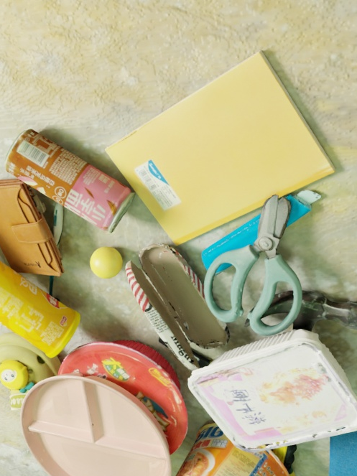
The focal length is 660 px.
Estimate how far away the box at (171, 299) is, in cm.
79.6
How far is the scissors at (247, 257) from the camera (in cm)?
73.3
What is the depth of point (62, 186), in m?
0.73
